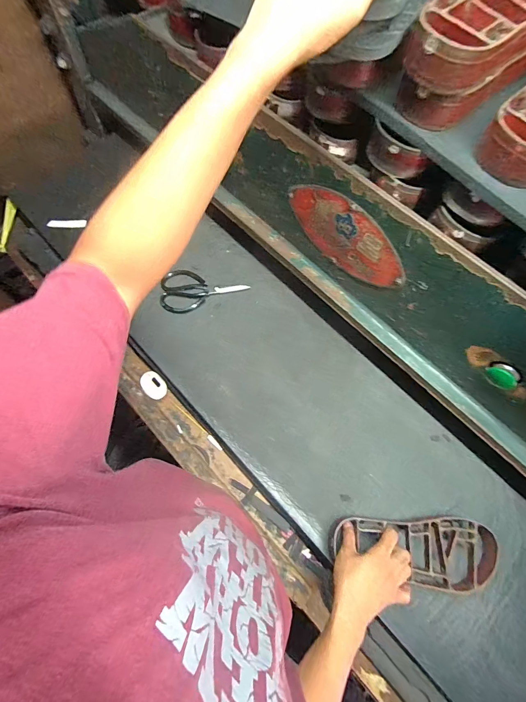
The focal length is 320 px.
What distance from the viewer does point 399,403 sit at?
0.63 metres

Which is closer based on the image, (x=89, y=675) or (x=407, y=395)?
(x=89, y=675)

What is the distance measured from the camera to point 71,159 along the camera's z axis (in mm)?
1046

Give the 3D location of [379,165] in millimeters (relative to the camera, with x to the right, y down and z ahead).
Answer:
(150, -239, 417)

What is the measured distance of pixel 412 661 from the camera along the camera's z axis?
0.50 meters

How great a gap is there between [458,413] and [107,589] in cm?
55.7

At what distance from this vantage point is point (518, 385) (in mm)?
459

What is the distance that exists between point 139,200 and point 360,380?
1.684ft

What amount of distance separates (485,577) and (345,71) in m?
0.75

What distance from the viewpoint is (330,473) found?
0.59 metres

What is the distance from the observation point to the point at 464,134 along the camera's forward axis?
0.38m

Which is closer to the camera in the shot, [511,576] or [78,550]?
[78,550]

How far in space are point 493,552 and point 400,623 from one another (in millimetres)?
186

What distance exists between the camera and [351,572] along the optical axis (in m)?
0.46

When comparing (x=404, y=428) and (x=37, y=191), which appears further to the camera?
(x=37, y=191)

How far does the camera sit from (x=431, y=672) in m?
0.49

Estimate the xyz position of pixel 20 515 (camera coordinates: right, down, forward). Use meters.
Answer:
(-0.142, 0.097, 0.190)

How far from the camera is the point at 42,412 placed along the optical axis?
22.4 cm

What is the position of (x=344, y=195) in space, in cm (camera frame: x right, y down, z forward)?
(11.7, -22.4, 46.6)

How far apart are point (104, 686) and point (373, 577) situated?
407 millimetres

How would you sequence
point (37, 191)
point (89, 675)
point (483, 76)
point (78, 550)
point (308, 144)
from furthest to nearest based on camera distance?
point (37, 191) → point (308, 144) → point (483, 76) → point (78, 550) → point (89, 675)

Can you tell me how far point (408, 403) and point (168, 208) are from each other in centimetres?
55.3

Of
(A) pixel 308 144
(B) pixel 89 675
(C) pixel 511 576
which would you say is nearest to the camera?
(B) pixel 89 675
